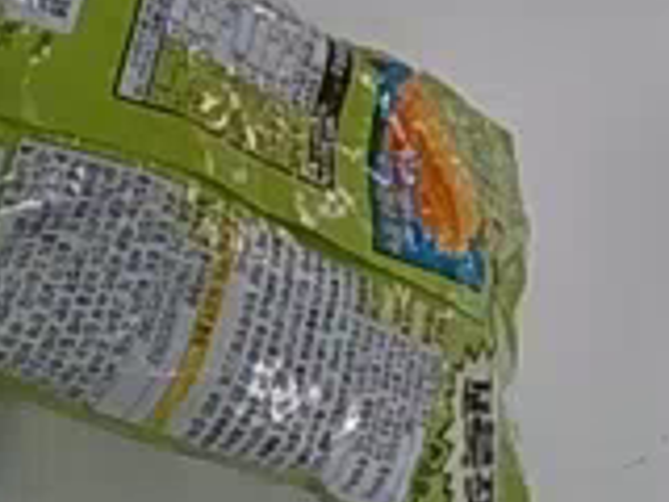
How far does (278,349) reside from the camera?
0.728ft

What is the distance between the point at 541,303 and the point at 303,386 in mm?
163

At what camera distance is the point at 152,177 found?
0.685 feet

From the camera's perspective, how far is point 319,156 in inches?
9.64

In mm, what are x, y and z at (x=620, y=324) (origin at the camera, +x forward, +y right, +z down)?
(386, 118, 30)

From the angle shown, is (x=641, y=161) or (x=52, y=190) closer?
(x=52, y=190)

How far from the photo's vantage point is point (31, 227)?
19.5cm

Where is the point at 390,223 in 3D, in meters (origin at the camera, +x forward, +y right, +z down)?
(0.256, 0.015, -0.008)

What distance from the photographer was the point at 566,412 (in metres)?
0.35

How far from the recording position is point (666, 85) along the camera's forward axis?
477 millimetres

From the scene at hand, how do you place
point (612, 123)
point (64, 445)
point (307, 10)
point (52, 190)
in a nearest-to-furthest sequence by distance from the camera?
point (52, 190) < point (64, 445) < point (307, 10) < point (612, 123)

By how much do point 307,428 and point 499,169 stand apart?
0.13 m

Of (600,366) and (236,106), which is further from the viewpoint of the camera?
(600,366)

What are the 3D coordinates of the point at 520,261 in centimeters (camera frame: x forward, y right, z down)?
(31.5, 6.3, 0.3)

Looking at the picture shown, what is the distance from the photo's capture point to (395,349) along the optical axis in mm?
246

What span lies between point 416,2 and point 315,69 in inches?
5.71

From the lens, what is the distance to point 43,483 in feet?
0.75

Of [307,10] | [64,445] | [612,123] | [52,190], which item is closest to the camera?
[52,190]

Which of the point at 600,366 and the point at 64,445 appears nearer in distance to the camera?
the point at 64,445

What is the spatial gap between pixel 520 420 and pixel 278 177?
152mm

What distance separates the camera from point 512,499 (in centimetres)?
28.2

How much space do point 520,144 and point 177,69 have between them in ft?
0.67

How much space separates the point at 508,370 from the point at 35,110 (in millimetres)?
169
